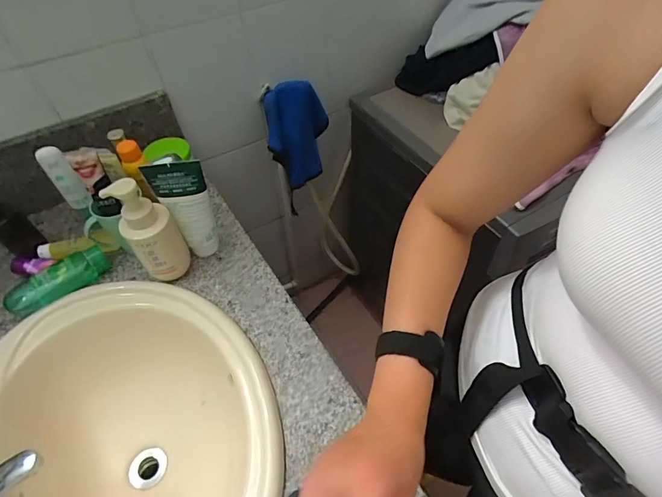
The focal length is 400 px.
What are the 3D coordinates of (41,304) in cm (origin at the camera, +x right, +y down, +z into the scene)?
(-47.6, 9.3, 65.1)

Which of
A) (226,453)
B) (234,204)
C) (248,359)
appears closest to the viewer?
(248,359)

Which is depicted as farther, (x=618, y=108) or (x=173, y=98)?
(x=173, y=98)

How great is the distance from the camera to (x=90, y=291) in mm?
655

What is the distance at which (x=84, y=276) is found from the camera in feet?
2.221

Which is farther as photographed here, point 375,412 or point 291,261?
point 291,261

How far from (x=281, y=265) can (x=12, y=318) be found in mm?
787

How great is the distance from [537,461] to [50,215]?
2.947ft

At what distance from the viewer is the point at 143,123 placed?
78.0 centimetres

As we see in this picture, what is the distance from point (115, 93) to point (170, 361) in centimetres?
52.4

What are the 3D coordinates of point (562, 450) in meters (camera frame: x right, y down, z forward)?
(0.179, 0.156, 0.305)

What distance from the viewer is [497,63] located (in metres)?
0.827

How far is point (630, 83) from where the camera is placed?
0.211m

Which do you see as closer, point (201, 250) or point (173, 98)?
point (201, 250)

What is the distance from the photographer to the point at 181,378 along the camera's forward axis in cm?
71.6

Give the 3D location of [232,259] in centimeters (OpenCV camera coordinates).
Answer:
(-17.8, 1.9, 71.5)

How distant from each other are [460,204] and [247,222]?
0.899 metres

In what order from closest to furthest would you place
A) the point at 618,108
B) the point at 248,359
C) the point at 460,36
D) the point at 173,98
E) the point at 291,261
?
1. the point at 618,108
2. the point at 248,359
3. the point at 460,36
4. the point at 173,98
5. the point at 291,261

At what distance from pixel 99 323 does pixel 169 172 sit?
290 millimetres

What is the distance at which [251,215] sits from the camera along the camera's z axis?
1176 millimetres

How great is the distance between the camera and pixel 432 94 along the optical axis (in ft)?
3.071

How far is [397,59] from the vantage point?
1.098 metres

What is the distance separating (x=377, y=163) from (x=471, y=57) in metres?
0.341
